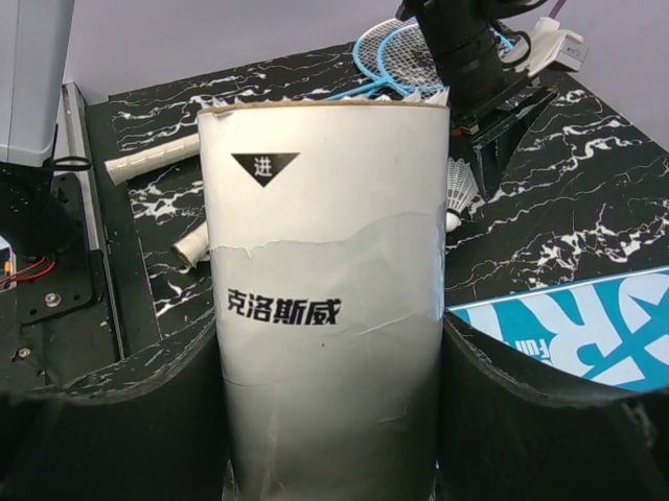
The camera sees the long white cardboard tube at [324, 262] at a depth of 3.1 in.
The camera sees the spot at pixel [630, 74] at a depth of 23.1 in.
The camera sees the spot at pixel [386, 406] at a depth of 3.5 in.
The camera sees the spot at pixel [393, 280] at a depth of 3.3 in.
The camera sees the spot at pixel [285, 442] at a depth of 3.5 in.
The camera sees the spot at pixel [312, 445] at a depth of 3.5 in.
From the spot at pixel [386, 406] to the long white cardboard tube at [324, 262] it is 1.4 in.
